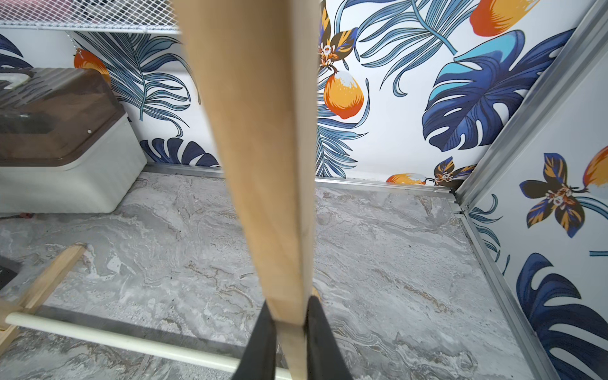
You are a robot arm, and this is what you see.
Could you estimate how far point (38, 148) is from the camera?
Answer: 0.323 meters from the camera.
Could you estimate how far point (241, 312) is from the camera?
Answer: 0.330 meters from the camera.
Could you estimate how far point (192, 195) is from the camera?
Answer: 0.480 meters from the camera.
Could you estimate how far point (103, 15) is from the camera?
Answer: 0.239 meters from the camera.
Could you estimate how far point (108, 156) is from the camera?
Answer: 0.410 meters from the camera.
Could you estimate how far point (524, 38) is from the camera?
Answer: 0.341 meters from the camera.
